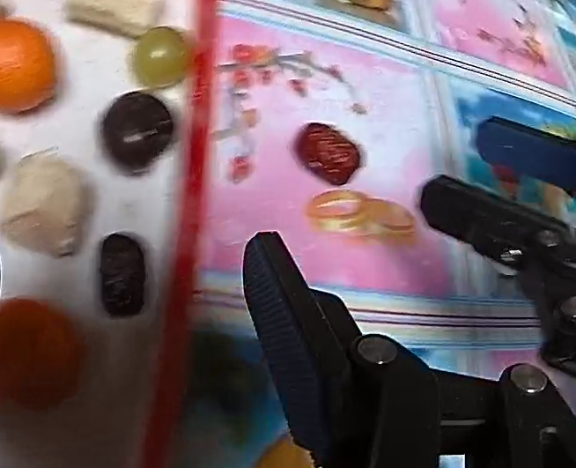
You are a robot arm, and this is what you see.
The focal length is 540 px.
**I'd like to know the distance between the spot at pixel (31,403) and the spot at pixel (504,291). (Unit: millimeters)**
209 millimeters

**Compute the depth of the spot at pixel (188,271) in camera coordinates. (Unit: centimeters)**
16.5 centimeters

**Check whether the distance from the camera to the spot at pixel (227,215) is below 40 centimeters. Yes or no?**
yes

